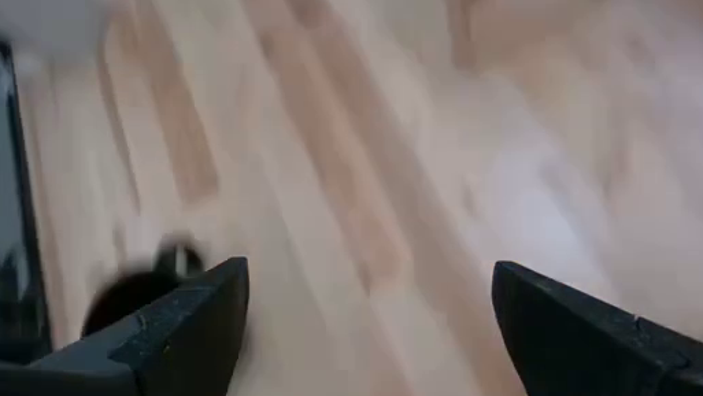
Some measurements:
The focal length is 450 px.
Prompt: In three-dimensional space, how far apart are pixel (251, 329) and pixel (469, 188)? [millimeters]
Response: 209

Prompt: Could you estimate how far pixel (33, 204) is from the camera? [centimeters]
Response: 49.1

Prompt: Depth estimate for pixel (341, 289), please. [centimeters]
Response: 35.2

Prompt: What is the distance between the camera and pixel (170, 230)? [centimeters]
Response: 41.8

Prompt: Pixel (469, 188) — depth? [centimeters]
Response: 34.2

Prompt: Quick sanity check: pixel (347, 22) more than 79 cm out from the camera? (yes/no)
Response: no

